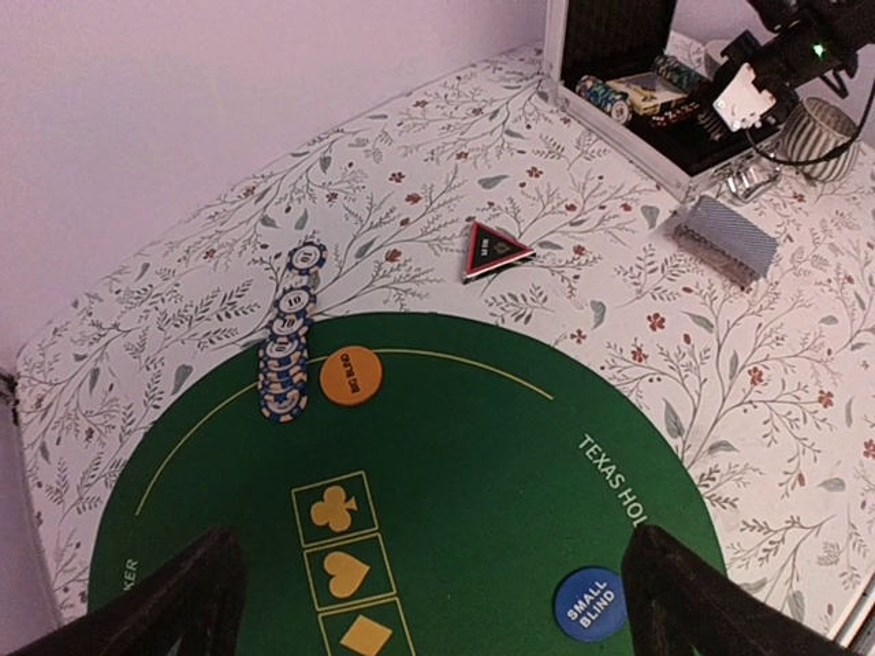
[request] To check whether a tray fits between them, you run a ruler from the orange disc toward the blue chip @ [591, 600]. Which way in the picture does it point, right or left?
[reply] right
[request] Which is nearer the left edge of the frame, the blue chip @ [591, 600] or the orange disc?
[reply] the orange disc
